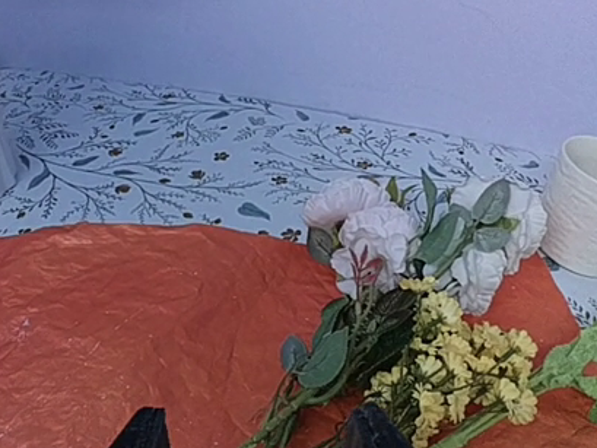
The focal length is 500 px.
### Not the pixel distance, the real one: how far is the spot at (x=421, y=94) from the spot at (x=507, y=441) in millimetres?
392 millimeters.

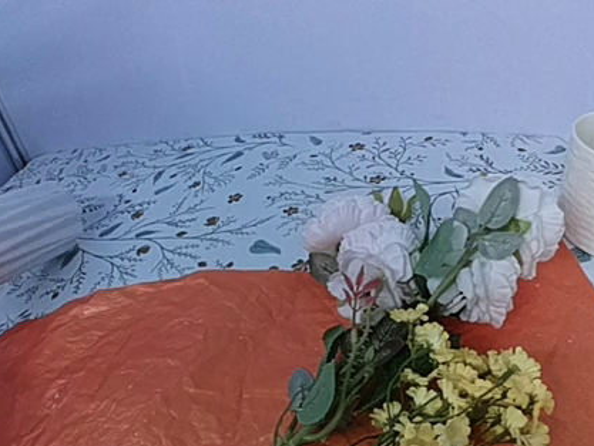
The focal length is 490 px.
### Not the pixel distance, the real one: how far is the spot at (x=7, y=203) from the spot at (x=428, y=438) in millimetres?
419 millimeters.

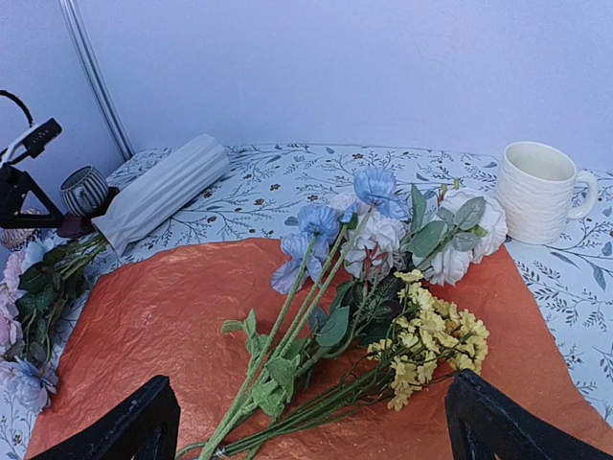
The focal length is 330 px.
### Not the pixel distance, the real one: how far is the spot at (x=133, y=241) from the spot at (x=287, y=371) in millimetres?
376 millimeters.

